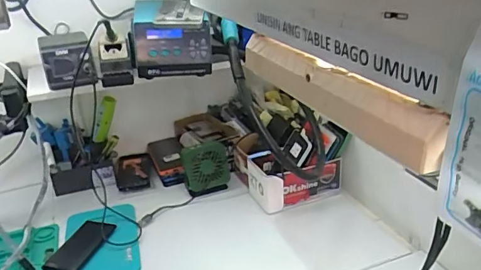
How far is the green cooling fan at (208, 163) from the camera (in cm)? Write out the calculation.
Endpoints: (201, 143), (210, 188)
Actual size ≈ 10.5 cm
Size in the image = √((210 - 201)² + (188 - 143)²) = 46 px
Focal length ≈ 440 px
Depth = focal length × actual size / size in the image = 440 × 10.5 / 46 = 100.4 cm
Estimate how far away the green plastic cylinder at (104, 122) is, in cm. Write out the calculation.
Endpoints: (109, 95), (99, 142)
Actual size ≈ 11.0 cm
Size in the image = √((109 - 99)² + (142 - 95)²) = 48 px
Depth = focal length × actual size / size in the image = 440 × 11.0 / 48 = 100.8 cm
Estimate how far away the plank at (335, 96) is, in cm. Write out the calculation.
Endpoints: (250, 39), (443, 152)
Actual size ≈ 21.0 cm
Size in the image = √((443 - 250)² + (152 - 39)²) = 224 px
Depth = focal length × actual size / size in the image = 440 × 21.0 / 224 = 41.2 cm
